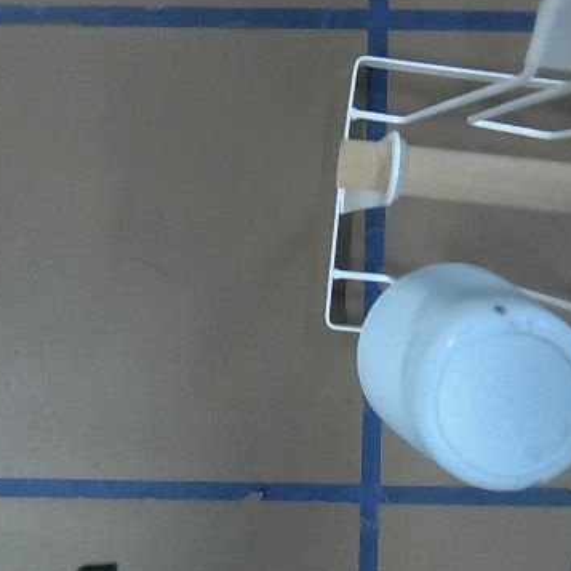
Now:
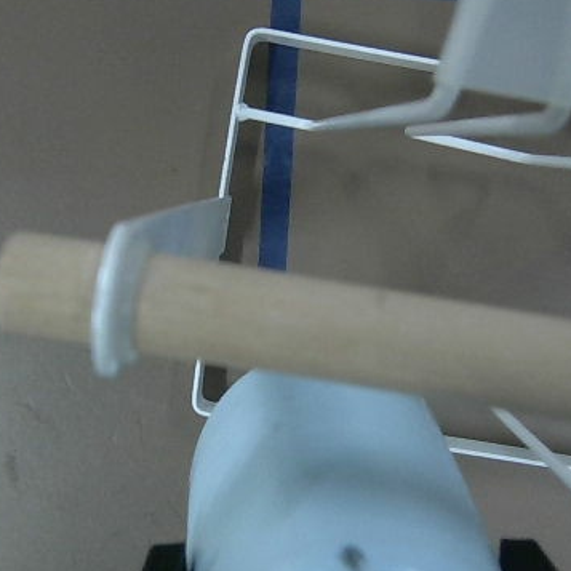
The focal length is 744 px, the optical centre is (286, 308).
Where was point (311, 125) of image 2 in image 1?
[402, 119]
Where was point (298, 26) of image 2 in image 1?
[387, 54]
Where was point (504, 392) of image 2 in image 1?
out of view
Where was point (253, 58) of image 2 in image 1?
[358, 77]
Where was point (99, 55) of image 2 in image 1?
[250, 81]
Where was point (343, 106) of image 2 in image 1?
[420, 107]
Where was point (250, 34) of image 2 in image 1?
[358, 60]
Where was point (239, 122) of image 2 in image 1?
[352, 120]
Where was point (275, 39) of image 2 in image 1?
[374, 63]
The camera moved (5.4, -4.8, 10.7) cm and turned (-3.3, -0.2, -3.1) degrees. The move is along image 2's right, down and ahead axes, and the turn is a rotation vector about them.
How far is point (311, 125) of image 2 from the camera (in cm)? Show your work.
Match in image 1: (402, 119)
Lens distortion: small
Without the rotation = (402, 119) rotated by (3.3, 0.2, 3.1) degrees = (418, 79)
Shift in x = 418 - 311 = 107 px
Pixels from centre = 418 - 286 = 132 px
Depth = (focal length × move right - pixels from centre × move ahead) / shift = (744 × 5.4 - 132 × 10.7) / 107 = (4017.6 - 1412.4) / 107 = 2605.2 / 107 = 24.3 cm
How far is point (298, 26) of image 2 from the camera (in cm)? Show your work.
Match in image 1: (387, 54)
Lens distortion: small
Without the rotation = (387, 54) rotated by (3.3, 0.2, 3.1) degrees = (407, 11)
Shift in x = 407 - 298 = 109 px
Pixels from centre = 407 - 286 = 121 px
Depth = (focal length × move right - pixels from centre × move ahead) / shift = (744 × 5.4 - 121 × 10.7) / 109 = (4017.6 - 1294.7) / 109 = 2722.9 / 109 = 25.0 cm
